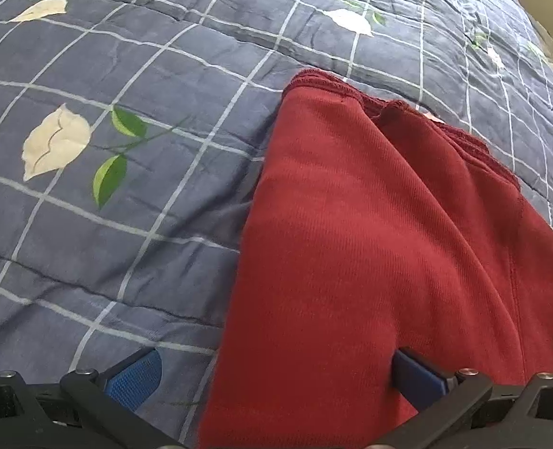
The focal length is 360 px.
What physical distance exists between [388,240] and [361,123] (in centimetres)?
7.6

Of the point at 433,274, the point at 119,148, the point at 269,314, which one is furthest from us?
the point at 119,148

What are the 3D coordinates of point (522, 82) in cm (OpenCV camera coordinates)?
(36.2, -22.5, 40.9)

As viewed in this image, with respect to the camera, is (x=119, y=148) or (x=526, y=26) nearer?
(x=119, y=148)

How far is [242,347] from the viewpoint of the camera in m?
0.131

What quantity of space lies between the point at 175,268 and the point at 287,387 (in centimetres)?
9.2

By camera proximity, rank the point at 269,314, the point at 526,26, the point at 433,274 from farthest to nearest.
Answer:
1. the point at 526,26
2. the point at 433,274
3. the point at 269,314

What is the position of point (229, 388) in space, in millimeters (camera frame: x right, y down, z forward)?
(-18, 62, 125)

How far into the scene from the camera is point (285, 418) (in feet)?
0.395

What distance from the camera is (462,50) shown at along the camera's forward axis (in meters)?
0.361

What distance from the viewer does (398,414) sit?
0.129 m

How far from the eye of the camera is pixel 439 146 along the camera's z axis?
218 mm

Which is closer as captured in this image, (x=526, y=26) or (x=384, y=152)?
(x=384, y=152)

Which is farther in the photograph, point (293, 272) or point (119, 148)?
point (119, 148)

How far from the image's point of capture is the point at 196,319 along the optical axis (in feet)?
0.589

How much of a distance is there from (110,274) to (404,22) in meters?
0.390

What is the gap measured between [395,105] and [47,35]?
0.263 meters

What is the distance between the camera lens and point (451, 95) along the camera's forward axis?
312mm

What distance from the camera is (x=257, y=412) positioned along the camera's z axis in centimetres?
12.1

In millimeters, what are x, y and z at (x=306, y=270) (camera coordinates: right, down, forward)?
(12, 19, 147)

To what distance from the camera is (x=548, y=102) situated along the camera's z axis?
1.387 ft

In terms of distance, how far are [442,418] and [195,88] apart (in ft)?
0.755

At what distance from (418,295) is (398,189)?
61 millimetres
